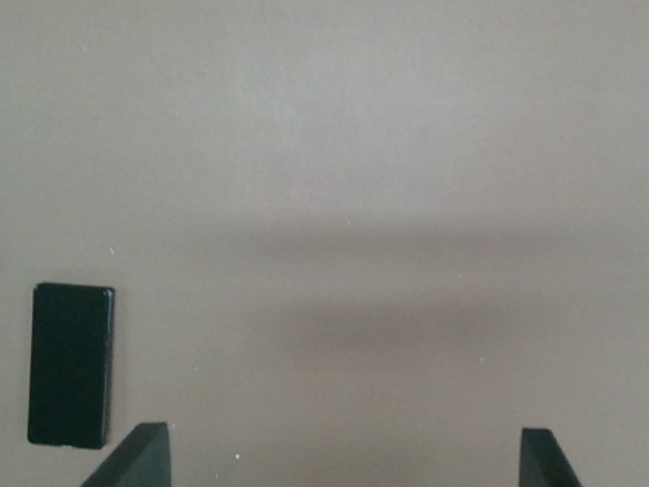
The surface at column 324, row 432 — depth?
597 millimetres
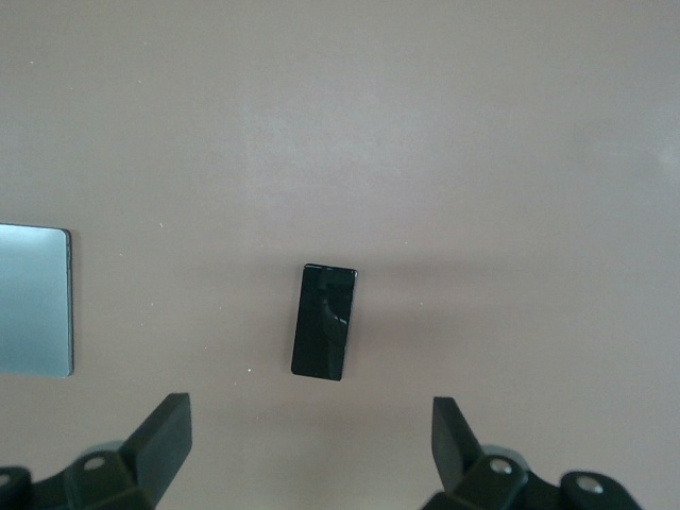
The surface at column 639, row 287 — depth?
554 millimetres
